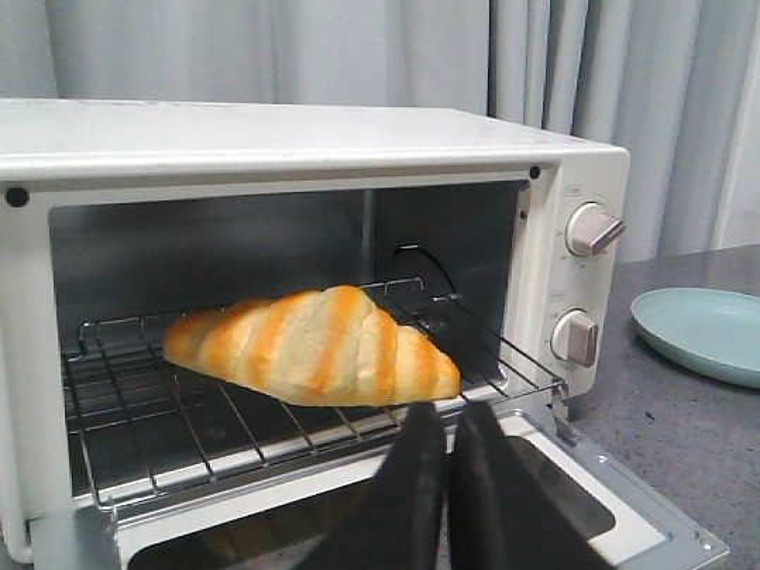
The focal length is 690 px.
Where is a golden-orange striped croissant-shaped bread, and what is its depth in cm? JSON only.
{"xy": [313, 344], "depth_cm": 34.4}
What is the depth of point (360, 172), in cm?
34.6
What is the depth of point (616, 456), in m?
0.479
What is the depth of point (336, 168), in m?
0.338
